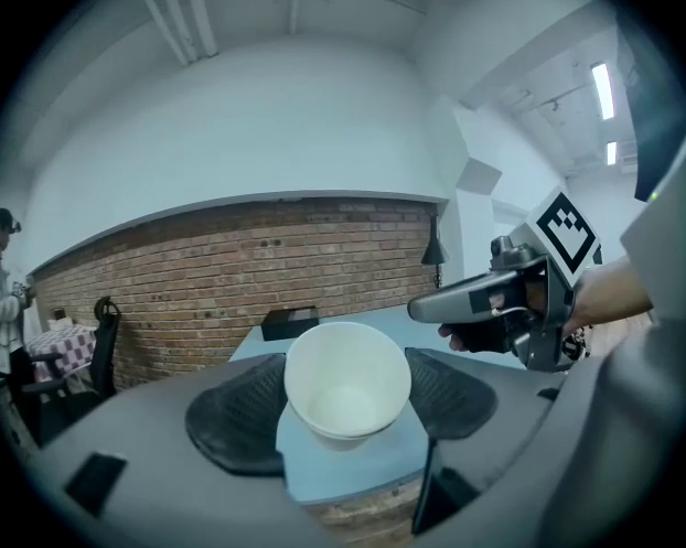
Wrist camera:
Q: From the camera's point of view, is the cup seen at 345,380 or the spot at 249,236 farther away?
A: The spot at 249,236.
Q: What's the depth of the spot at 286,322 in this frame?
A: Approximately 687mm.
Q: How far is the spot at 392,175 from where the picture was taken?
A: Approximately 825mm.
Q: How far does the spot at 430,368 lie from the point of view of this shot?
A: Approximately 68mm.
